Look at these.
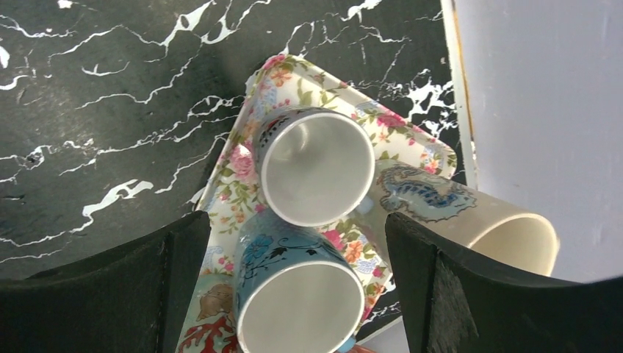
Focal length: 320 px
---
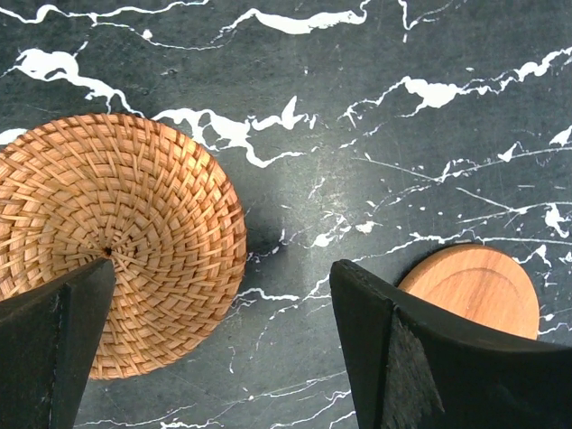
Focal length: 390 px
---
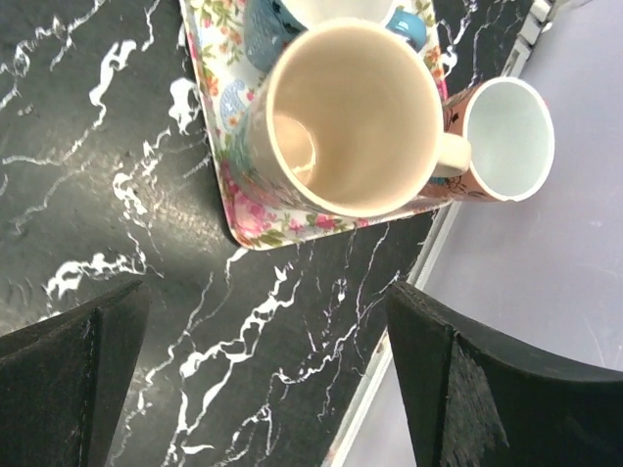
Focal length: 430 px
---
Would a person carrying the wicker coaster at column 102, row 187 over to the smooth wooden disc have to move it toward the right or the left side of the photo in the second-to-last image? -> right
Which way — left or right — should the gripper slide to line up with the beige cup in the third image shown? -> right
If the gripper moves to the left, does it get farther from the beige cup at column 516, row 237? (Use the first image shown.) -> yes
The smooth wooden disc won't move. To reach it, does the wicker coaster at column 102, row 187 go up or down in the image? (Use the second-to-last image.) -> down
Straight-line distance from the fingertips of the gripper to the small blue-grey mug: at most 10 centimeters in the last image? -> no
